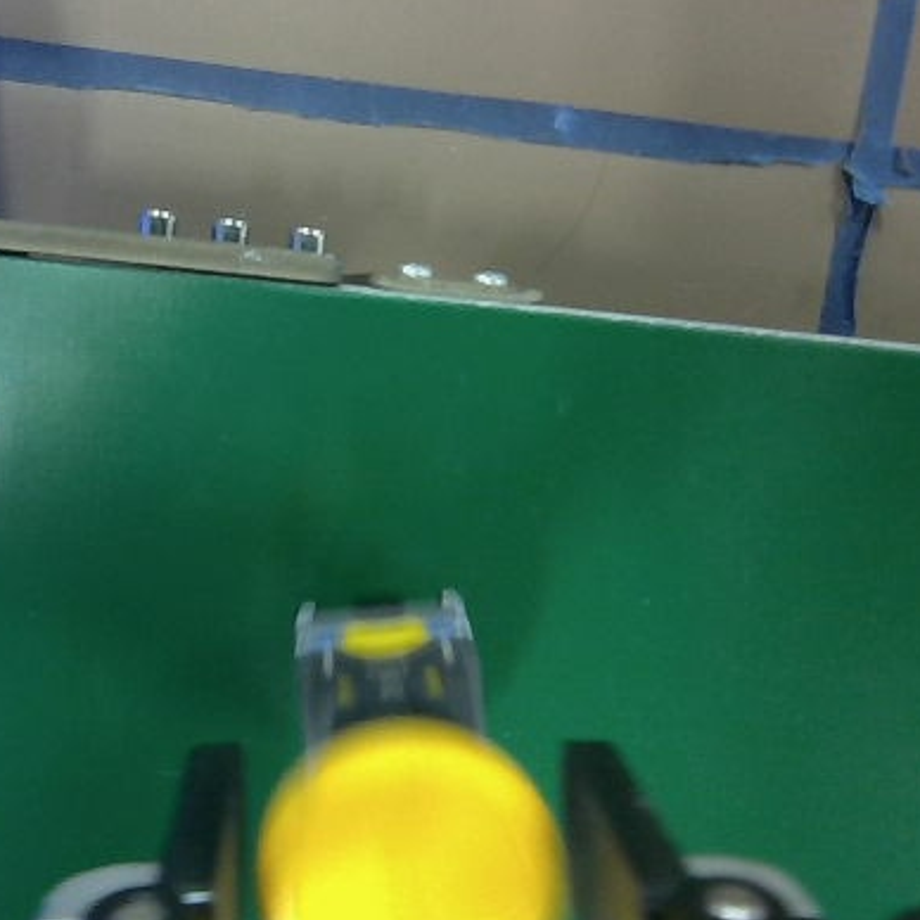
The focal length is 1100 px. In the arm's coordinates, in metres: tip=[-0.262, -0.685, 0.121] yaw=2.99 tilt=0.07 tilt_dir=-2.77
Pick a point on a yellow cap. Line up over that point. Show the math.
Yellow cap: at (416, 852)
Spot straight below the gripper: (400, 810)
Error right in the image ~ 0.000 m
Error up in the image ~ 0.000 m
Image right, in the arm's axes = (cos(yaw), sin(yaw)) = (cos(2.99), sin(2.99)) = (-0.989, 0.151)
Image up, in the arm's axes = (-sin(yaw), cos(yaw)) = (-0.151, -0.989)
Move = error right * image right + error up * image up = 0.000 * (-0.989, 0.151) + 0.000 * (-0.151, -0.989) = (0.000, 0.000) m
Target = tip + move = (-0.262, -0.685) + (0.000, 0.000) = (-0.262, -0.685) m
Length of the move = sqrt(0.000**2 + 0.000**2) = 0.000 m
Lined up to begin with (within 0.02 m)? 0.000 < 0.02, so yes
